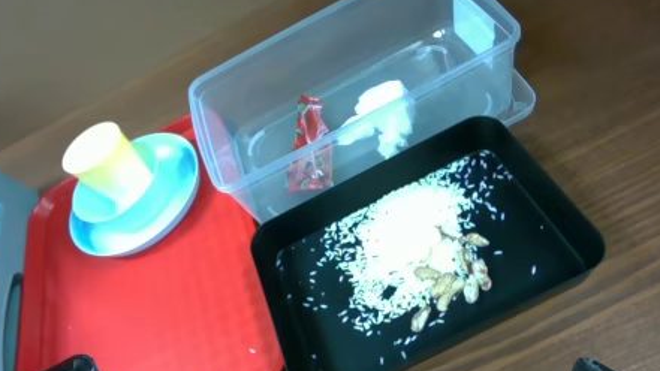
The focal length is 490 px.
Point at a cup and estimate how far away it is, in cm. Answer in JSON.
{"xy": [102, 160], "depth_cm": 53.5}
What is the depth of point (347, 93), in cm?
58.7
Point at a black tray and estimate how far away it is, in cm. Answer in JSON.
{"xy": [541, 234], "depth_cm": 42.2}
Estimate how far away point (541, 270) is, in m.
0.405
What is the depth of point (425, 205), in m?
0.473
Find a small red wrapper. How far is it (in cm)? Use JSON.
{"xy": [312, 171], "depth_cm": 46.0}
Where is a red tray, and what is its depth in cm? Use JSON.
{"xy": [159, 310], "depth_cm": 51.0}
